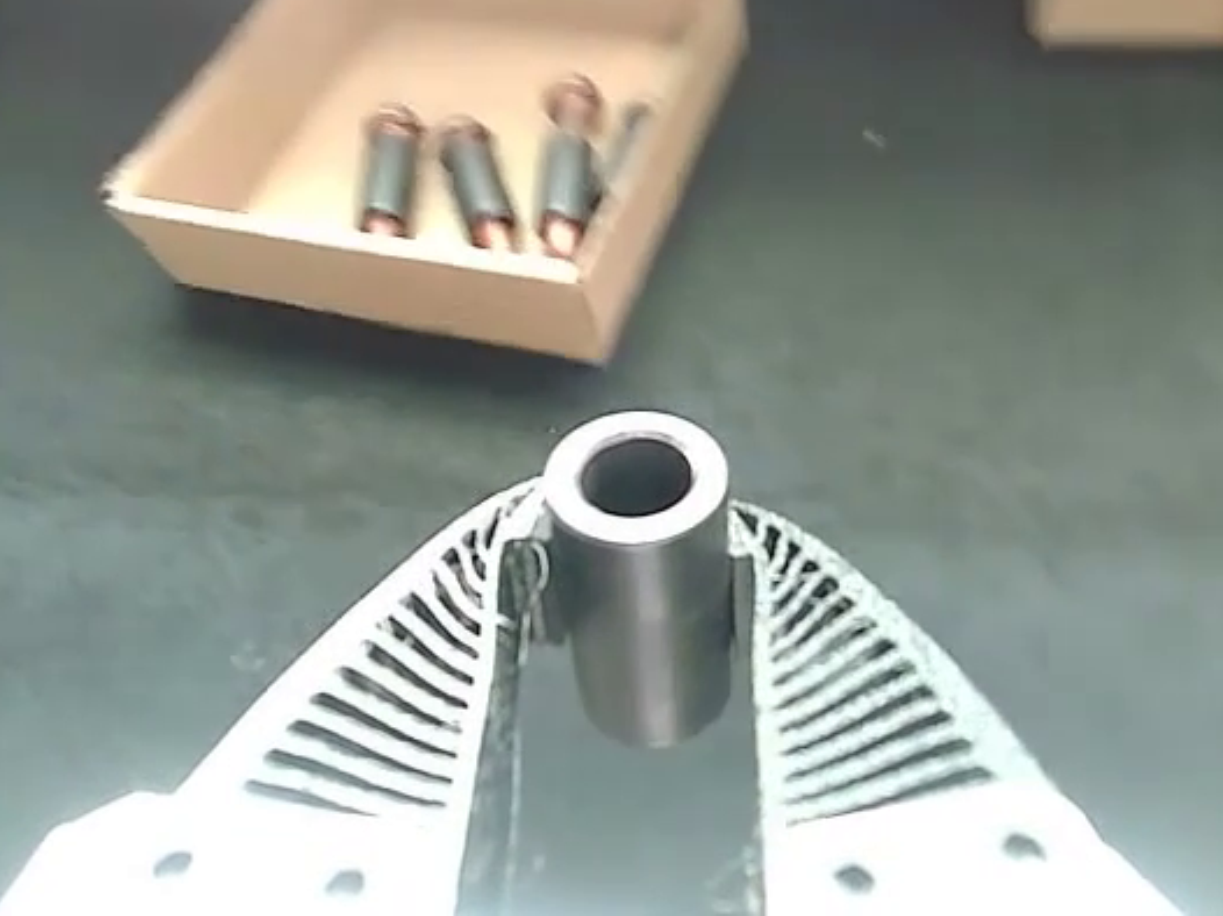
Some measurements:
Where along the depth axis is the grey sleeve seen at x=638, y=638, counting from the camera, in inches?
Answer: Around 4.7 in.
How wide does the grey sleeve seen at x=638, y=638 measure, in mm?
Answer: Around 21 mm.
